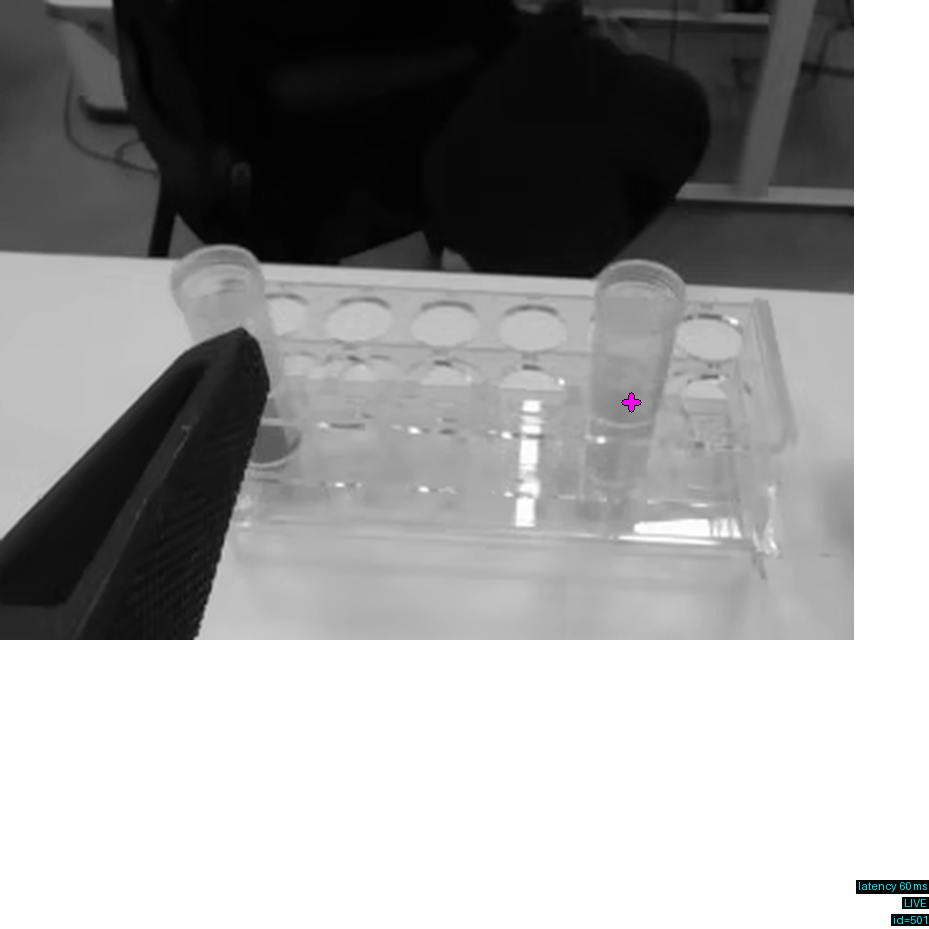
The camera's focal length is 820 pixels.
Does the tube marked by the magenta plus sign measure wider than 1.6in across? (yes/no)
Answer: no
